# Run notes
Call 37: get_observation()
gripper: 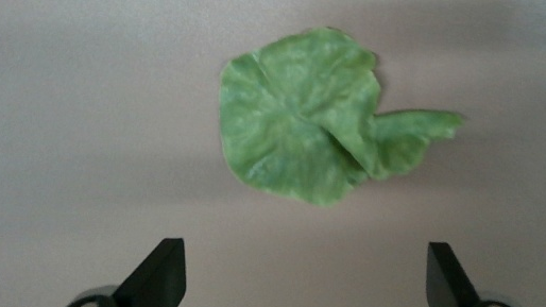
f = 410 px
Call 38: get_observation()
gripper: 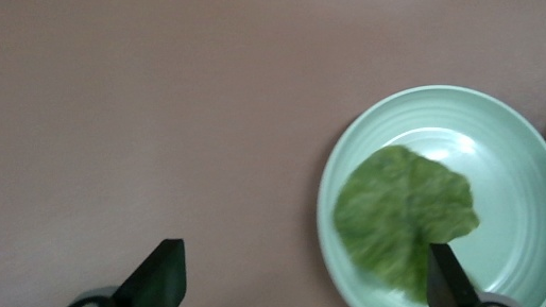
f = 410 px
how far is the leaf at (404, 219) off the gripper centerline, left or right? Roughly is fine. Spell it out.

Right by seven centimetres.

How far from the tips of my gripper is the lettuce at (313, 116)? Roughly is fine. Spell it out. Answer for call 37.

Ten centimetres.

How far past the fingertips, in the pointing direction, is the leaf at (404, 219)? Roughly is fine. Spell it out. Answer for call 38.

Sixteen centimetres.

